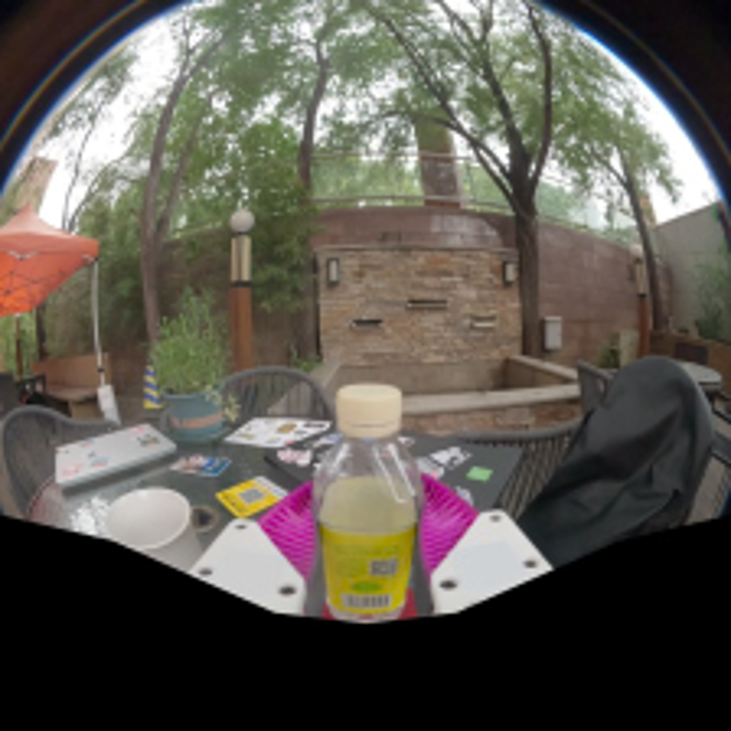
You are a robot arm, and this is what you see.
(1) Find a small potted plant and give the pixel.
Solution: (x=190, y=367)
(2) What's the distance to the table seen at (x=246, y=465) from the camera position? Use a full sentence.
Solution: Looking through the camera, the table seen at (x=246, y=465) is about 1.5 ft away.
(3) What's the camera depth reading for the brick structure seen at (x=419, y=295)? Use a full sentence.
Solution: The camera depth at the brick structure seen at (x=419, y=295) is 10.6 ft.
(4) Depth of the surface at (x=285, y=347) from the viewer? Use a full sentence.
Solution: The distance from the camera to the surface at (x=285, y=347) is 10.1 ft.
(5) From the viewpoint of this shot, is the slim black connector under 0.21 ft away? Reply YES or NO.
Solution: I don't see any slim black connector in this image.
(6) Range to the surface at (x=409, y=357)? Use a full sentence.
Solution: The range from the camera to the surface at (x=409, y=357) is 11.0 ft.
